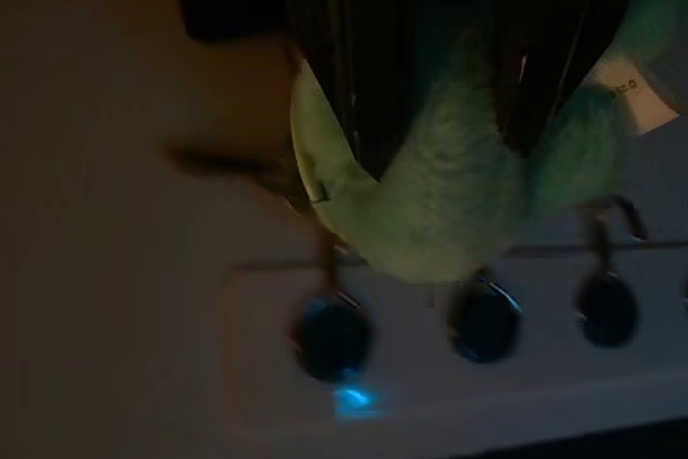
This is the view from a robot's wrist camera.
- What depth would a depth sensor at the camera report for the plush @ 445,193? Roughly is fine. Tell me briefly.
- 9 centimeters or so.
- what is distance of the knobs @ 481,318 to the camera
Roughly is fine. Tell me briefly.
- Estimated at 17 centimeters.
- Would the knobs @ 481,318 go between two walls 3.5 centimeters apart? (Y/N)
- Y.
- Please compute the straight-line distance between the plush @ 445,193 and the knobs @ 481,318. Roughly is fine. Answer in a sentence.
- The distance is about 8 centimeters.
